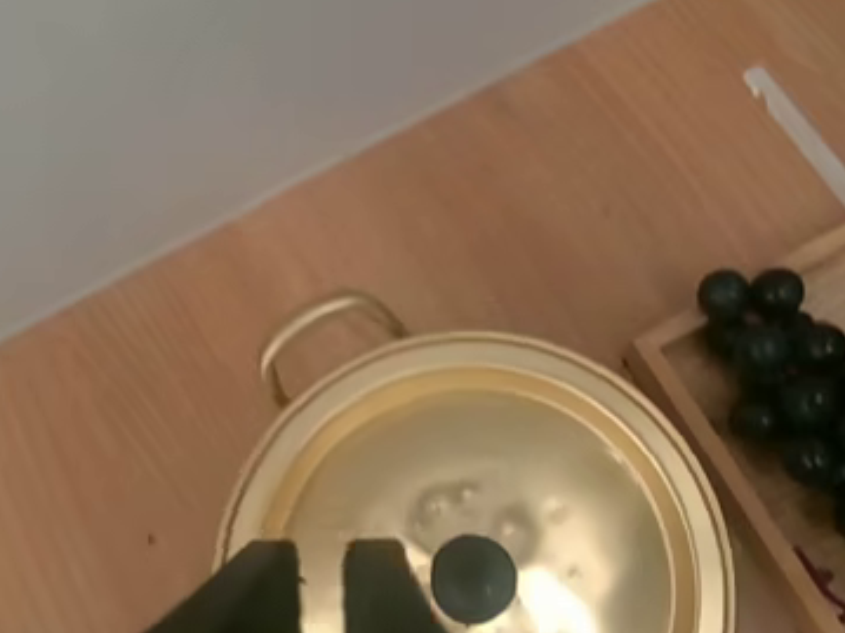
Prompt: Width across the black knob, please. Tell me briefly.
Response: roughly 1.0 inches

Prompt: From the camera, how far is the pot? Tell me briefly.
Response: Estimated at 12.1 inches.

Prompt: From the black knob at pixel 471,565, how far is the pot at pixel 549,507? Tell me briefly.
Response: Roughly 1.7 inches in a straight line.

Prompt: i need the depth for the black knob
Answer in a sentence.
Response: The camera is 10.9 inches from the black knob.

